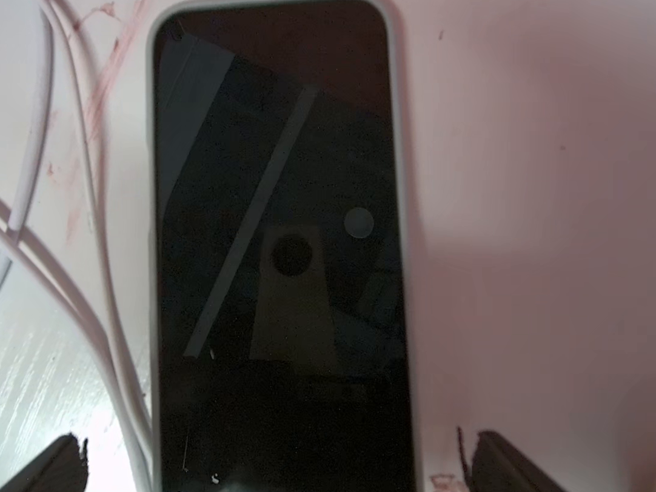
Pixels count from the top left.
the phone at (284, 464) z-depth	12 cm.
